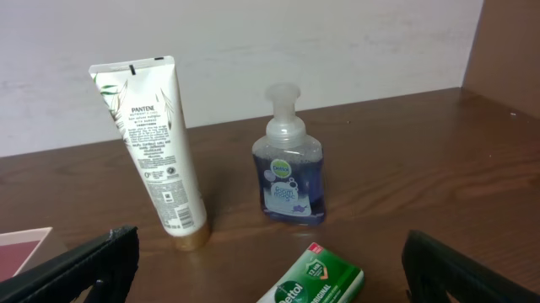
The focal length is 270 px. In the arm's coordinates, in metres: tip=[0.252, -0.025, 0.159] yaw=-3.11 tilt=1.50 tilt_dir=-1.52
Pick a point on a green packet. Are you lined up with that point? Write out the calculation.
Green packet: pixel (323, 280)
Where the gripper would land if lowered straight down: below the image
Gap right in the image ≈ 0.025 m
Gap up in the image ≈ 0.077 m
Image right, in the arm's axes = (cos(yaw), sin(yaw)) = (cos(-3.11), sin(-3.11)) = (-1.000, -0.032)
Image up, in the arm's axes = (-sin(yaw), cos(yaw)) = (0.032, -1.000)
Move = gap right × image right + gap up × image up = 0.025 × (-1.000, -0.032) + 0.077 × (0.032, -1.000) = (-0.023, -0.078) m
New position = tip + move = (0.252, -0.025) + (-0.023, -0.078) = (0.229, -0.103) m
Distance to move = √((-0.023)² + (-0.078)²) = 0.081 m
Lined up (within 0.02 m)? 0.081 ≥ 0.02, so no
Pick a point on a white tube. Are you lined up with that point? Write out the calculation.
White tube: pixel (136, 83)
Where the gripper would land if lowered straight down: below the image
Gap right in the image ≈ -0.109 m
Gap up in the image ≈ 0.163 m
Image right, in the arm's axes = (cos(yaw), sin(yaw)) = (cos(-3.11), sin(-3.11)) = (-1.000, -0.032)
Image up, in the arm's axes = (-sin(yaw), cos(yaw)) = (0.032, -1.000)
Move = gap right × image right + gap up × image up = -0.109 × (-1.000, -0.032) + 0.163 × (0.032, -1.000) = (0.114, -0.160) m
New position = tip + move = (0.252, -0.025) + (0.114, -0.160) = (0.366, -0.185) m
Distance to move = √(0.114² + (-0.160)²) = 0.196 m
Lined up (within 0.02 m)? 0.196 ≥ 0.02, so no
